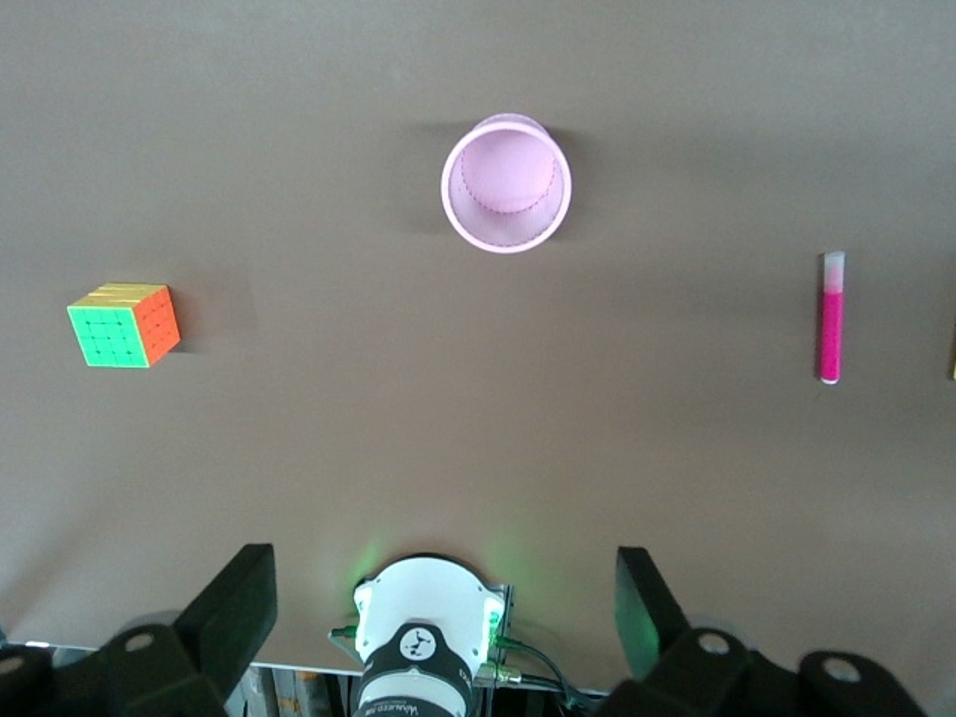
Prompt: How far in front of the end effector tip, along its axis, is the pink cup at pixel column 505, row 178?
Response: ~34.2 cm

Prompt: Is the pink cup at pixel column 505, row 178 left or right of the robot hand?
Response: right

